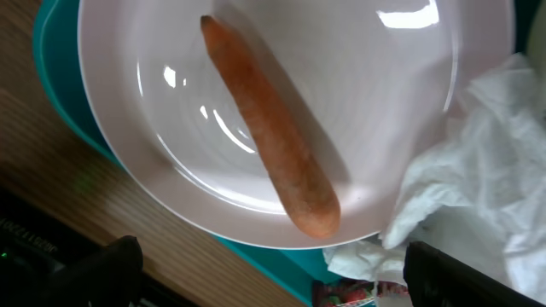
Q1. which way to slide the crumpled napkins near (x=478, y=162) so it lines up with the gripper, left or right in the photo?
A1. left

Q2. Quick check: is the red wrapper near (x=346, y=292) left or right of the hand in the frame?
A2. right

Q3. can you tell me if the crumpled napkins near (x=478, y=162) is down or up from the red wrapper near (x=346, y=292) in the picture?
A3. up

Q4. So if the arm pushes the gripper 0.8 inches forward, do the fingertips end up past the crumpled napkins near (x=478, y=162) or not? True or false?
A4. false

Q5. The red wrapper near (x=346, y=292) is where the crumpled napkins near (x=478, y=162) needs to go. Does it have to move closer to the camera or farther from the camera?
A5. farther

